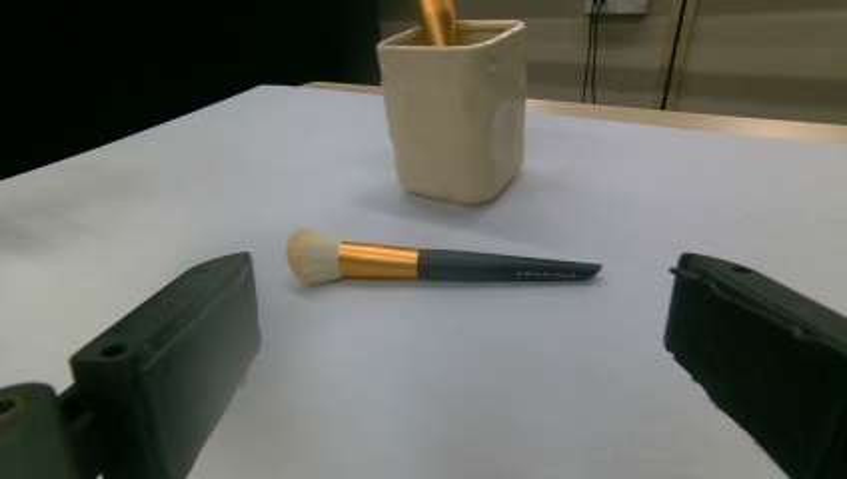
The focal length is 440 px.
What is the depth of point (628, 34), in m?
1.283
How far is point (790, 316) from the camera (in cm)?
6.2
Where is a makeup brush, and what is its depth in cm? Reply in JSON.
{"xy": [328, 260], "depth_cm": 24.7}
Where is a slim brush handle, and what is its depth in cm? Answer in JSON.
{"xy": [446, 264], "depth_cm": 24.1}
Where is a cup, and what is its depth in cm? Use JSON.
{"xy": [454, 86], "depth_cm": 25.7}
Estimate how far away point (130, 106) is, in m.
1.027
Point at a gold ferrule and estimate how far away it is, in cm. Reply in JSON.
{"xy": [368, 262], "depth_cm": 24.8}
